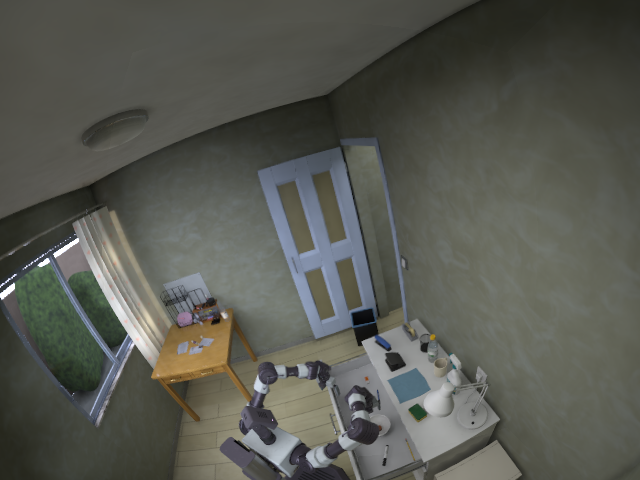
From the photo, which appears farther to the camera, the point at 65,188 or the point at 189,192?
the point at 189,192

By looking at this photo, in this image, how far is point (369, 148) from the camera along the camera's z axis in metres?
2.556

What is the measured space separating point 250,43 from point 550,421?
1.672 meters

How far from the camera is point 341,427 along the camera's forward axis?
4.251 ft

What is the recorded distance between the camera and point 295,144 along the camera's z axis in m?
2.412

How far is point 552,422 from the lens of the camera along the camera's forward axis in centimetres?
63.1

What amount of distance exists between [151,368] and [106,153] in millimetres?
2157

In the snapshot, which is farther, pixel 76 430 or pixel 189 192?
pixel 189 192

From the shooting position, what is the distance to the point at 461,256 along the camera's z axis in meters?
1.145

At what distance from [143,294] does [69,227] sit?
1.051m

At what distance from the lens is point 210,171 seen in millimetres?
2335

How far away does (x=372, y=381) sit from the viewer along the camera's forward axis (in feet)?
5.707

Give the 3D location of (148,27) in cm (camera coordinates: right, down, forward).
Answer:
(-32.2, -39.9, 34.1)

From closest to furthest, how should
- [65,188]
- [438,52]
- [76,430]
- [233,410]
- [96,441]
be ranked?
1. [438,52]
2. [76,430]
3. [96,441]
4. [65,188]
5. [233,410]

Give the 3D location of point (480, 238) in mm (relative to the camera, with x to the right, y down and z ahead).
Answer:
(632, -6, 967)

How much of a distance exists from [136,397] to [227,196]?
2.084 m

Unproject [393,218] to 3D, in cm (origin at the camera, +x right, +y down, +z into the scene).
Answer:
(49.7, -14.5, 182.7)

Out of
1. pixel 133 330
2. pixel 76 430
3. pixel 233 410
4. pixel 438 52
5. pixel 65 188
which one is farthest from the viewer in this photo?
pixel 233 410

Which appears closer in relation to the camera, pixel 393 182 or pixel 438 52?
pixel 438 52

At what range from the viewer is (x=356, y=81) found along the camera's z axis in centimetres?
158.9

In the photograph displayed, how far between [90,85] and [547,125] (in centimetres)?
113.8

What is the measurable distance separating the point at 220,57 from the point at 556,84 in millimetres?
913

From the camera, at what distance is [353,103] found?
70.61 inches
